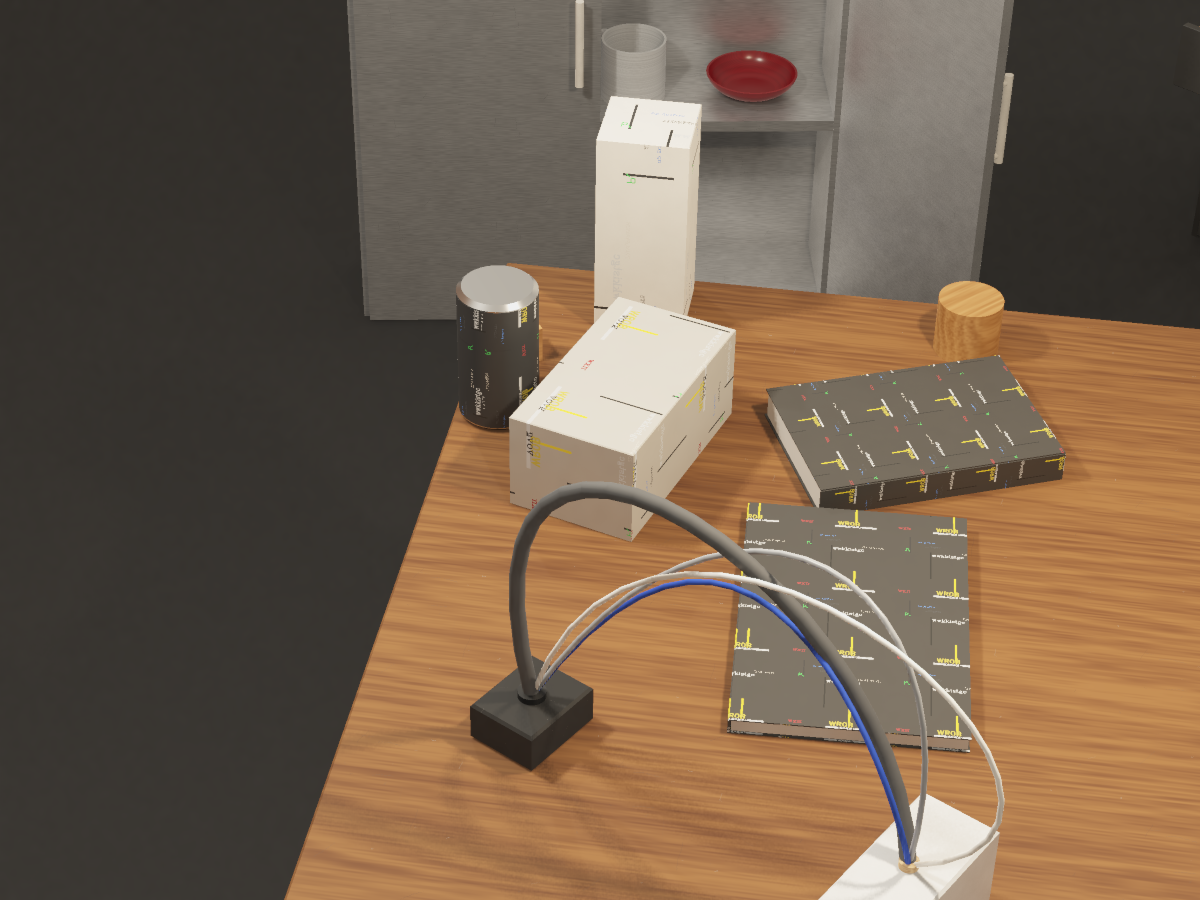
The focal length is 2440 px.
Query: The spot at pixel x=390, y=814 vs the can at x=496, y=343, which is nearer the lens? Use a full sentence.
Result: Looking at the spot at pixel x=390, y=814 and the can at x=496, y=343, the camera sits closer to the spot at pixel x=390, y=814.
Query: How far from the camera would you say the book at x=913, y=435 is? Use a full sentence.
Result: The book at x=913, y=435 lies at roughly 1.94 metres from the camera.
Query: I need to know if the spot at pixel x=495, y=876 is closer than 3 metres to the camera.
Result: Yes.
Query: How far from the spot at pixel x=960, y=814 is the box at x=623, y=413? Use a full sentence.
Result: The spot at pixel x=960, y=814 lies at a distance from the box at x=623, y=413 of about 0.46 metres.
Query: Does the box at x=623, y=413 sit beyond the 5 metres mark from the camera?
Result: No.
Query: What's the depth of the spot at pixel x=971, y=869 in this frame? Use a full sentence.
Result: In this image, the depth of the spot at pixel x=971, y=869 is roughly 1.53 metres.
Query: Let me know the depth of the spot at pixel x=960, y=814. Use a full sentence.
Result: As far as I can tell, the spot at pixel x=960, y=814 is 1.56 metres from the camera.
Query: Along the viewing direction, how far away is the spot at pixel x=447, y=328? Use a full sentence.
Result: The camera sees the spot at pixel x=447, y=328 at a depth of 3.42 metres.
